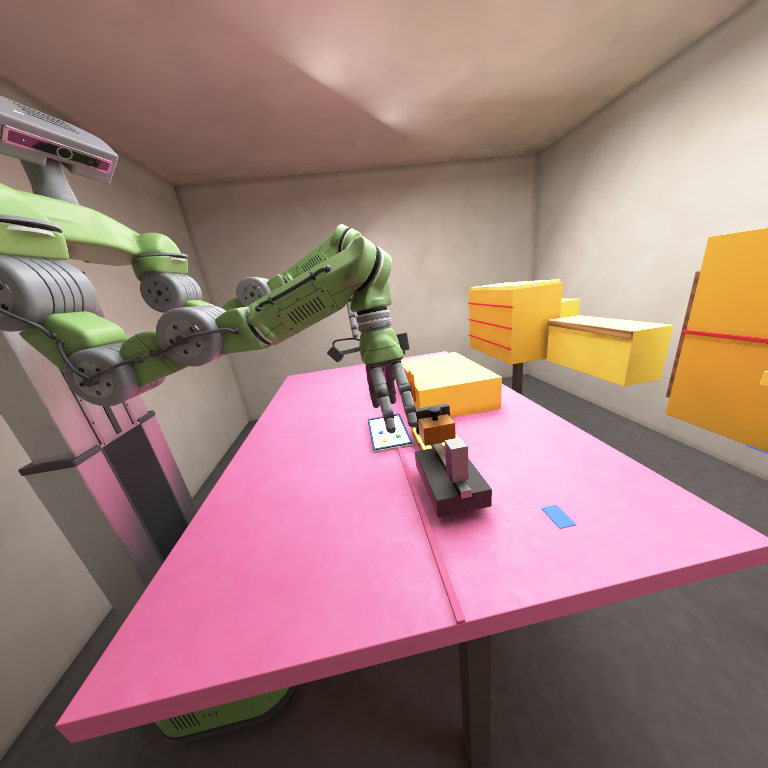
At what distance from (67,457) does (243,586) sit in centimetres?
49.7

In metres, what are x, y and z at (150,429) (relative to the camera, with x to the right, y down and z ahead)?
(-0.716, 0.140, 0.837)

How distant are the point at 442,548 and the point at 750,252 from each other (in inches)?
41.45

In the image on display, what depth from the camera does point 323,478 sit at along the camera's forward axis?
0.843 meters

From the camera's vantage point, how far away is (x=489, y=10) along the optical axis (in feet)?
3.906

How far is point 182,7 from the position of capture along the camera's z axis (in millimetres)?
1021

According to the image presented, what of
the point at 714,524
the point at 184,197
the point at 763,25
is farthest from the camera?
the point at 184,197

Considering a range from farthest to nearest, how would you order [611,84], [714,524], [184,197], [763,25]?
[184,197] > [611,84] > [763,25] > [714,524]

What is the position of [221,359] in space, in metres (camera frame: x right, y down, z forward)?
(-1.661, -0.250, 2.791)

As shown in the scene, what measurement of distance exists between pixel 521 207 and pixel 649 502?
127.16 inches

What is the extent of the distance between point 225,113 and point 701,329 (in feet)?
8.170

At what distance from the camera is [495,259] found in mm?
3019

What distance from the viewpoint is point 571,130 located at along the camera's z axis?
2.360 meters

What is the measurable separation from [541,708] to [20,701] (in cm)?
176.1

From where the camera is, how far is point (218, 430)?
2513 millimetres

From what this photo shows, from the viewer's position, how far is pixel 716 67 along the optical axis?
57.68 inches

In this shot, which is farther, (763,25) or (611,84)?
(611,84)

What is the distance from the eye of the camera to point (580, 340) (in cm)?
136.1

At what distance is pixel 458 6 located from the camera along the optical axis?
1155 millimetres

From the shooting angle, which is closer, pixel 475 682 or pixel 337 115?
pixel 475 682

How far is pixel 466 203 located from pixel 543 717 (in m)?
3.497

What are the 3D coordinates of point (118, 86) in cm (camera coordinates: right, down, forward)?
(-129.1, -144.7, 132.7)

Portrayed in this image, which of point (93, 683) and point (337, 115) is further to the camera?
point (337, 115)
